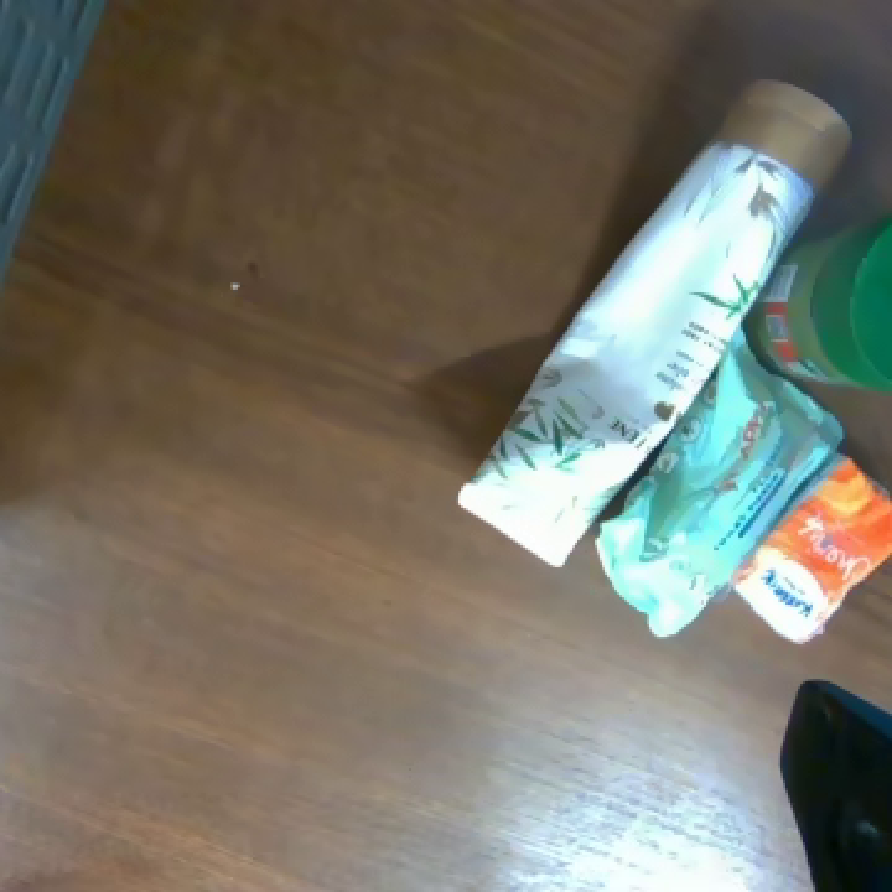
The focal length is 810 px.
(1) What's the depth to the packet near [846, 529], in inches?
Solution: It's 13.8 in away.
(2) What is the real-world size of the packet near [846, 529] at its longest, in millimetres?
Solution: Around 77 mm long.
